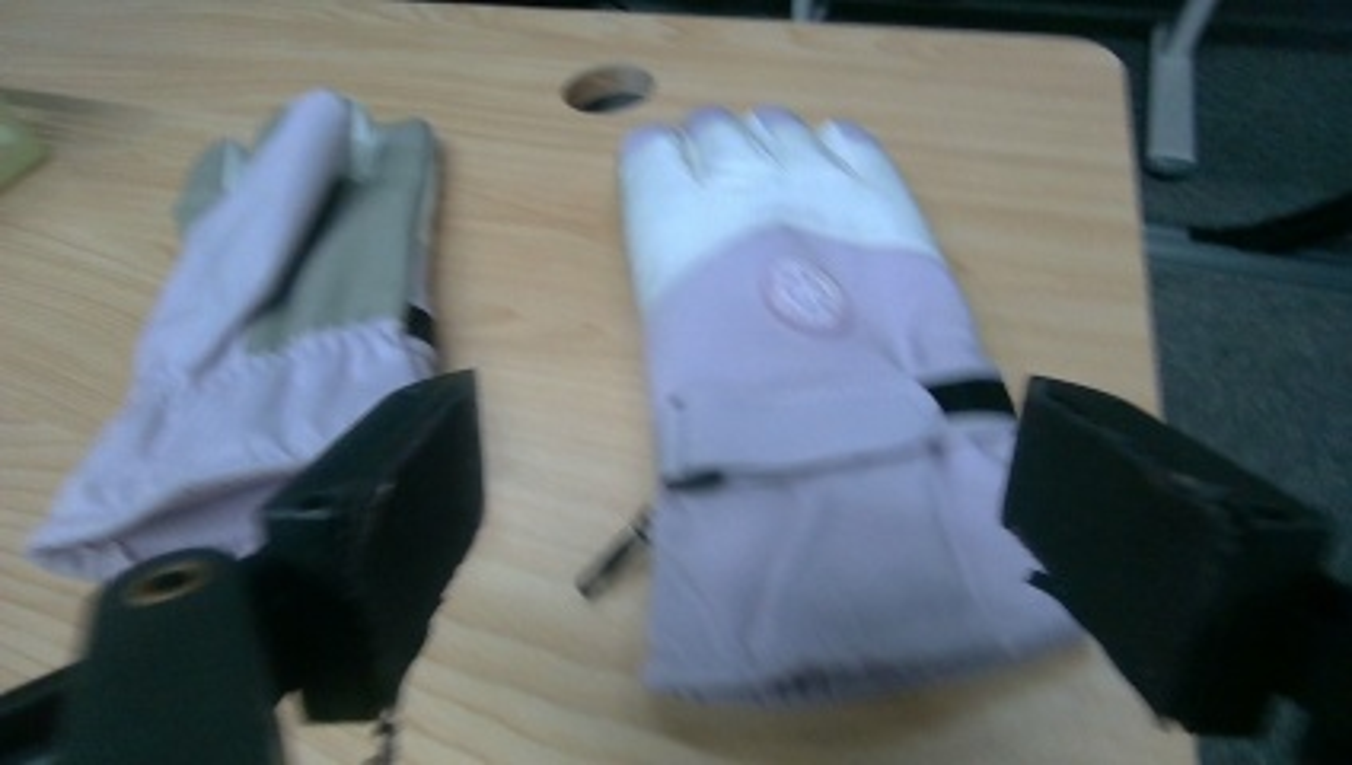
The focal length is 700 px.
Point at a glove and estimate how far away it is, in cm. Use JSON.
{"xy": [843, 591], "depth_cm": 16.1}
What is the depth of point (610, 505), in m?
0.216
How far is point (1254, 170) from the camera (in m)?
1.152
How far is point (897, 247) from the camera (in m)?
0.232
